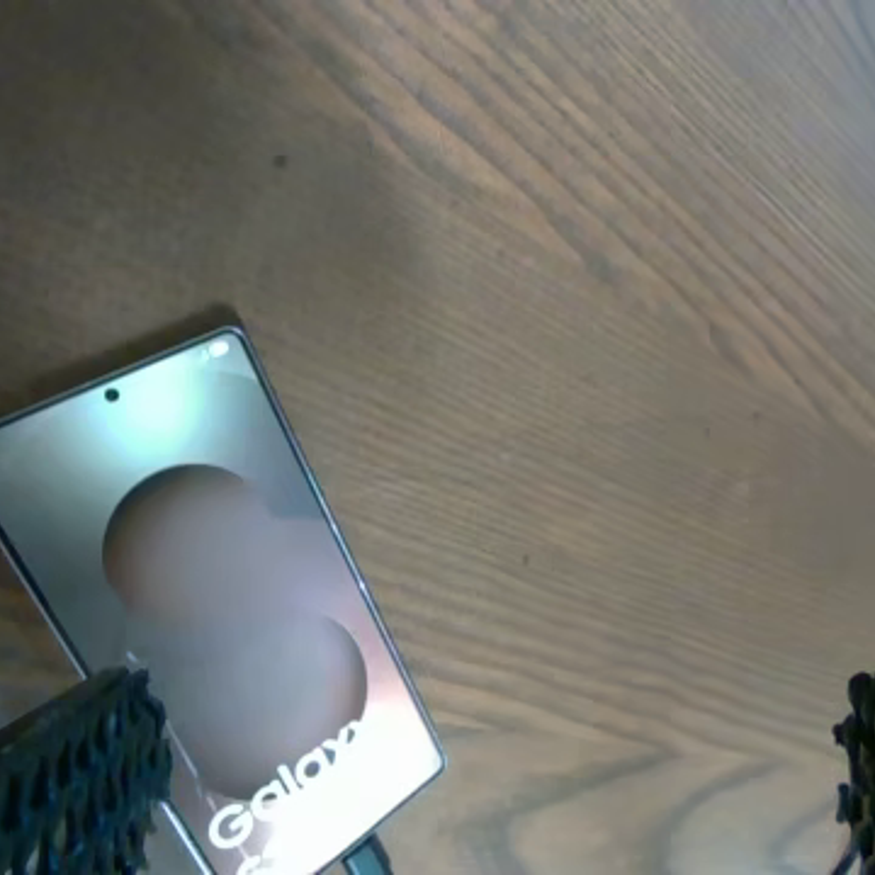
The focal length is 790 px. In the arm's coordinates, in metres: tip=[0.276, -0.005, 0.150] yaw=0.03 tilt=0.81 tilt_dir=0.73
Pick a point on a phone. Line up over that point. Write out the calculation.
Phone: at (139, 484)
Going straight down, the gripper lands at: (166, 575)
Gap right in the picture ≈ -0.008 m
Gap up in the picture ≈ 0.024 m
Picture right, in the arm's axes = (cos(yaw), sin(yaw)) = (cos(0.03), sin(0.03)) = (1.000, 0.030)
Picture up, in the arm's axes = (-sin(yaw), cos(yaw)) = (-0.030, 1.000)
Move = gap right × picture right + gap up × picture up = -0.008 × (1.000, 0.030) + 0.024 × (-0.030, 1.000) = (-0.009, 0.024) m
New position = tip + move = (0.276, -0.005) + (-0.009, 0.024) = (0.267, 0.019) m
Distance to move = √((-0.009)² + 0.024²) = 0.026 m
Lined up before moving (within 0.02 m)? 0.026 ≥ 0.02, so no
